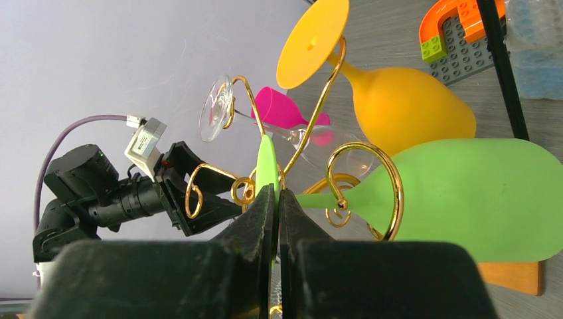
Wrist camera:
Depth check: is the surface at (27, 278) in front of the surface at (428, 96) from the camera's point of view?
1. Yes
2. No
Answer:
2
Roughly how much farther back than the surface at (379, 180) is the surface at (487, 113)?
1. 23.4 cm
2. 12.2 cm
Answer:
1
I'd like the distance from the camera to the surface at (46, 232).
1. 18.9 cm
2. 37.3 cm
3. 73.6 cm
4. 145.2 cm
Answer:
2
